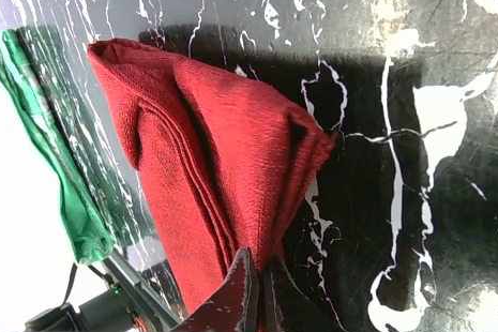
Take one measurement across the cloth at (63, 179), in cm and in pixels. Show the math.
Actual span ≈ 26.7 cm
Edges: (0, 40), (99, 259)
Apparent span = √((99 - 0)² + (259 - 40)²) = 240 px
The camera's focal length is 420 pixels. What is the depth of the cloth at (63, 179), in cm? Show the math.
Distance from the camera = focal length × actual span / apparent span = 420 × 26.7 / 240 = 46.7 cm
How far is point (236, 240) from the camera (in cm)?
18.1
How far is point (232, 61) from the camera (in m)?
0.15
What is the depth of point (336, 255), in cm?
15.4
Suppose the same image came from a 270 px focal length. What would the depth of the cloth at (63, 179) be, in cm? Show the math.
Distance from the camera = focal length × actual span / apparent span = 270 × 26.7 / 240 = 30.0 cm
